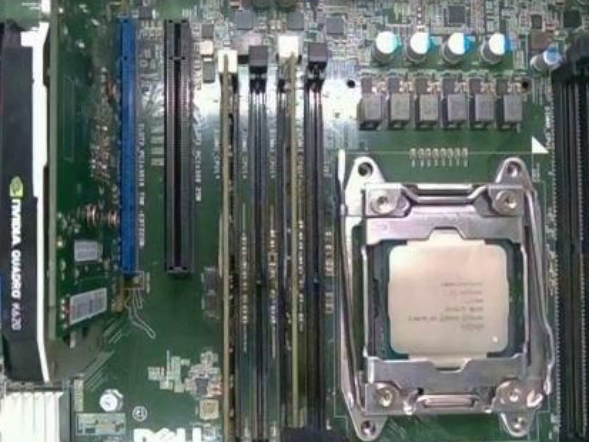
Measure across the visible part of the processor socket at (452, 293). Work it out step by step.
Actual span ≈ 7.6 cm
Edge pixels: (336, 297), (544, 291)
Span in pixels = sqrt((544 - 336)^2 + (297 - 291)^2) = 208 px
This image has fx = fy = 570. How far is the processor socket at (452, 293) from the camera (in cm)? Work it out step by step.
Distance = focal length * actual span / span in pixels = 570 * 7.6 / 208 = 20.8 cm
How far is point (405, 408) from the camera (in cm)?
20.2
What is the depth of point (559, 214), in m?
0.21
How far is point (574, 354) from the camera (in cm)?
20.6
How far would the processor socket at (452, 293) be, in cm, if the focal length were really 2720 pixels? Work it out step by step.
Distance = focal length * actual span / span in pixels = 2720 * 7.6 / 208 = 99.4 cm
